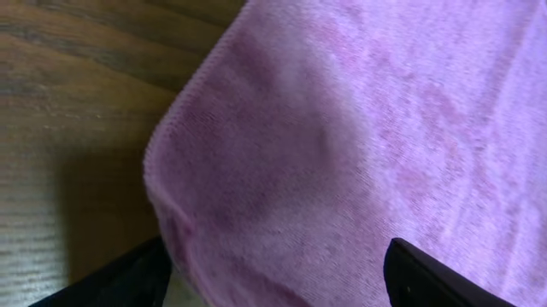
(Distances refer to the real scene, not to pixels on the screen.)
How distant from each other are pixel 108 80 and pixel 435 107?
0.182 meters

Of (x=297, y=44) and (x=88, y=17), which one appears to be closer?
(x=88, y=17)

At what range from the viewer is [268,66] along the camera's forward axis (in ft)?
0.430

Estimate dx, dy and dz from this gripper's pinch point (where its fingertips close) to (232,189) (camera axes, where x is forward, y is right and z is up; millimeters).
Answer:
(28, -18, 18)

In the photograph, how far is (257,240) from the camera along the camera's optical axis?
0.128m

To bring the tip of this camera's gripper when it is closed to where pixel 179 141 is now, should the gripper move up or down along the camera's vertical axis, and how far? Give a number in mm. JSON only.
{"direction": "up", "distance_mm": 39}

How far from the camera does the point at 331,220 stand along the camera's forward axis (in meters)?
0.145

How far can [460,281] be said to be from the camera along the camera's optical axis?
64mm

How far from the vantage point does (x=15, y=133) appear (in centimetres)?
9.2

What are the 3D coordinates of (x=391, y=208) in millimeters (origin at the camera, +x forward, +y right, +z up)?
(161, 68, -32)

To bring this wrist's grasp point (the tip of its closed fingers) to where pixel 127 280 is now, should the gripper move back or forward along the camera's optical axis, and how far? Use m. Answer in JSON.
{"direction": "back", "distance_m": 0.025}

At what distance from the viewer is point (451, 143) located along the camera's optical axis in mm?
183

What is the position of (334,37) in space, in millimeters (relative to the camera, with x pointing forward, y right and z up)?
(147, 31, 62)

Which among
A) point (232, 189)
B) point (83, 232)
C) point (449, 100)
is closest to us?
point (83, 232)

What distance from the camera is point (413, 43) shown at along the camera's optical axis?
0.171 metres

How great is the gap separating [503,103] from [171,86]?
0.239 metres

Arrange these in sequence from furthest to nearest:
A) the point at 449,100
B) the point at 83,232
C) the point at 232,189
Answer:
1. the point at 449,100
2. the point at 232,189
3. the point at 83,232

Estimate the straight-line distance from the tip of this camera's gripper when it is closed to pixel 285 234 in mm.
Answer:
39

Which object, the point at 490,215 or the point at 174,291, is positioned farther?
the point at 490,215

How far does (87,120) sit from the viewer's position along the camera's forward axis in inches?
3.97

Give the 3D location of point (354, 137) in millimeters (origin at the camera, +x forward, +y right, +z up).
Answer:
(152, 43, 9)

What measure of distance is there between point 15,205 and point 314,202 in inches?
4.63

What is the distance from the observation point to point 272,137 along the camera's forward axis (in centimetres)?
13.1

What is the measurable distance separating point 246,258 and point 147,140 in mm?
67

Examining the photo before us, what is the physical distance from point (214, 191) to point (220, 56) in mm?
59

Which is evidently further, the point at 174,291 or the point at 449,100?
the point at 449,100

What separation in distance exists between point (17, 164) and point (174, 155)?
5.0cm
